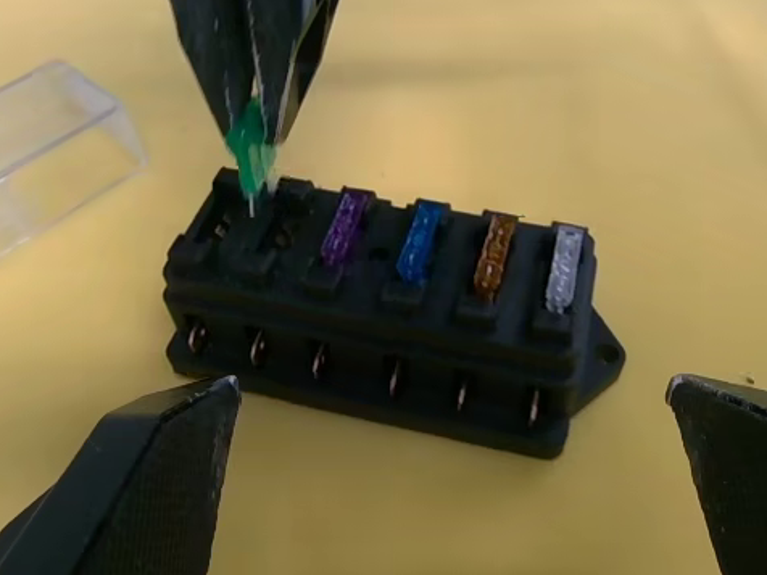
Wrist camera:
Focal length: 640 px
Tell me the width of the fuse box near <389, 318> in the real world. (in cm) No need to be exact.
5 cm.

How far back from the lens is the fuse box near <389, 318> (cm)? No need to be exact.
14 cm.

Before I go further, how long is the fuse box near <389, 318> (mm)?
115 mm.

